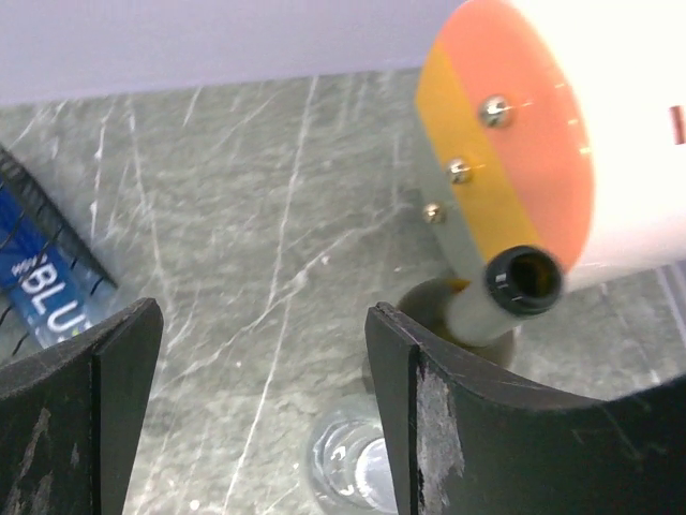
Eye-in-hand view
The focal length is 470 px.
How far to go forward till I'm level with the standing bottles, in centimeters?

3.2 centimeters

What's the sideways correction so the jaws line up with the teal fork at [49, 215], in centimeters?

Can't see any teal fork

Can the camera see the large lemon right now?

No

